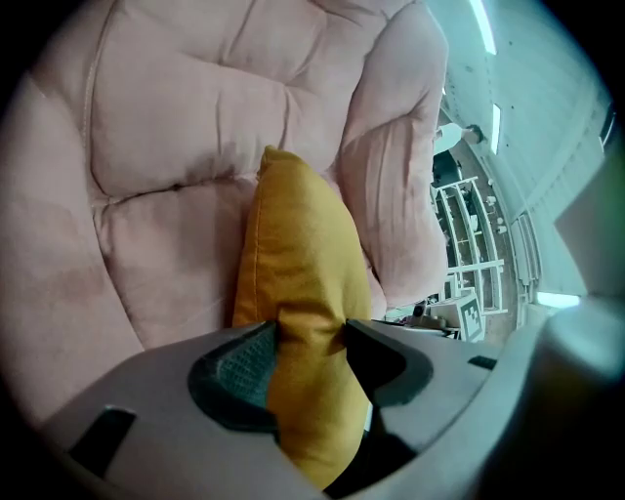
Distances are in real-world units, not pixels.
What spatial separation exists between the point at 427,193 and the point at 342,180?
17.0cm

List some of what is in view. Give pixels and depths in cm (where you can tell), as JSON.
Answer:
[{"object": "pink seat", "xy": [176, 126]}, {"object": "cushion", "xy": [304, 264], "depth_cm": 9.2}]

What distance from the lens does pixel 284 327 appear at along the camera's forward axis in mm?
84

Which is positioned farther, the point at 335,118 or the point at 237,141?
the point at 335,118

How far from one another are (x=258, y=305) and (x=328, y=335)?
0.050 m

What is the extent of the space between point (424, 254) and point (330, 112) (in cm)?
30.6

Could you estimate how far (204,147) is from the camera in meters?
0.121

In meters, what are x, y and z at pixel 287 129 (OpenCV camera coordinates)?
(-0.031, -0.173, 0.176)

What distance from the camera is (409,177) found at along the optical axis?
0.724 feet

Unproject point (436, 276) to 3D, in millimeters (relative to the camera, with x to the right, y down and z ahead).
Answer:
(270, 58, 256)

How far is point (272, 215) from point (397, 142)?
0.919 feet

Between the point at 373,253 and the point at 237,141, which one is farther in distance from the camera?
the point at 373,253

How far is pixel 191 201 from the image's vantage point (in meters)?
0.130

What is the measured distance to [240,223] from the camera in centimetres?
16.6

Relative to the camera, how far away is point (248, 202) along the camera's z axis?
18.6 cm

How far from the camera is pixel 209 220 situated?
140 millimetres

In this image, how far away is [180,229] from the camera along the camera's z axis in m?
0.115

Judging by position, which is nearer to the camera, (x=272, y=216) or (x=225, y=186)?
(x=272, y=216)
